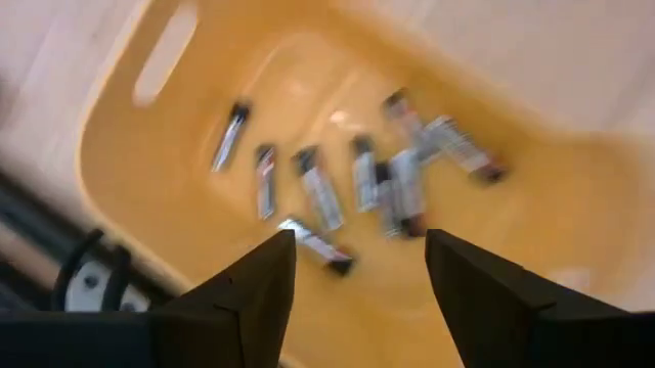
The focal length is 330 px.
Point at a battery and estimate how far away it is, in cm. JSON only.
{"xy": [317, 184], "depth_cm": 19.9}
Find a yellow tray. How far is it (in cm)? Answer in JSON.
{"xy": [292, 54], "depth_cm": 19.8}
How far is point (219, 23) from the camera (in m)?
0.161
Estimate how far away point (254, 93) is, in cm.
20.3
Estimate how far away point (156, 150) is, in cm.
16.2
